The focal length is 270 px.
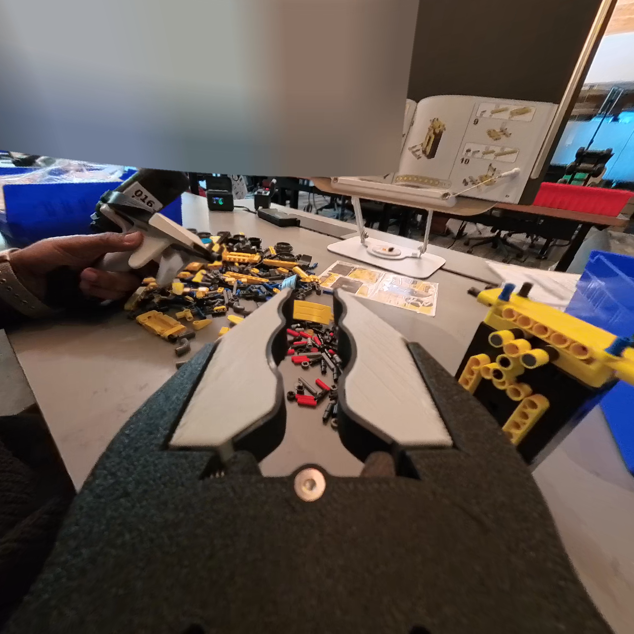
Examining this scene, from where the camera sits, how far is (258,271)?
0.431 metres

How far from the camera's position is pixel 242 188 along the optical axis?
3.646m

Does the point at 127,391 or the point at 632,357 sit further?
the point at 127,391

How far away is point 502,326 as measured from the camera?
0.146 meters

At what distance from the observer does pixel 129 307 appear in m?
0.313

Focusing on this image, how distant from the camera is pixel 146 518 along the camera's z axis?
0.160ft

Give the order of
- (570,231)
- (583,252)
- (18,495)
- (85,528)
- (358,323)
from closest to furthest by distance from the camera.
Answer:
(85,528)
(358,323)
(18,495)
(570,231)
(583,252)

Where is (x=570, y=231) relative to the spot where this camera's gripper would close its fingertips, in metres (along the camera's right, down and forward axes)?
(1.329, -0.434, 1.241)

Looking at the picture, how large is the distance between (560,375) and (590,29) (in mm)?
497

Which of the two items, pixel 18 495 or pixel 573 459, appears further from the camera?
pixel 573 459

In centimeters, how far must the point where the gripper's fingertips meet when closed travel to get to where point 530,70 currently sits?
47.3

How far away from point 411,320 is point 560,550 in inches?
12.79

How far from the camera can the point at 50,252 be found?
0.872 feet

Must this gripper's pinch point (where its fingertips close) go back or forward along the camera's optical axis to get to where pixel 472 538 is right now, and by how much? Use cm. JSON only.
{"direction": "back", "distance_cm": 10.7}

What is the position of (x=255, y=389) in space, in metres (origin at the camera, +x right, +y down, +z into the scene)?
(-0.018, 0.021, 0.077)

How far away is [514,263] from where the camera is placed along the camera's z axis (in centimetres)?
314.0

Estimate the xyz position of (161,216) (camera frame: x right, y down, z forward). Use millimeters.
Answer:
(-152, -98, 261)

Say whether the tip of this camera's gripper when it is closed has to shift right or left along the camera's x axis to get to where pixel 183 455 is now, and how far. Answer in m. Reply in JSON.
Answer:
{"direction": "left", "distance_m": 0.031}

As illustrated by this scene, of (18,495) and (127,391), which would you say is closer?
(18,495)

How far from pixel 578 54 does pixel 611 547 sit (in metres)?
0.530

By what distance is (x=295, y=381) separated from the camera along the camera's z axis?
0.244m

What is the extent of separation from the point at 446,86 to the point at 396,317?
357mm

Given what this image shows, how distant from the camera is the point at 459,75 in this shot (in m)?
0.389

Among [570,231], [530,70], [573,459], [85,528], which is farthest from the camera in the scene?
[570,231]

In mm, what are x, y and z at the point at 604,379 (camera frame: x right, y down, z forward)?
(121, 26, 112)

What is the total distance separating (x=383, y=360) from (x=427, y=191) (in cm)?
41.2

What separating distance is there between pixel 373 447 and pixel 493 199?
449 millimetres
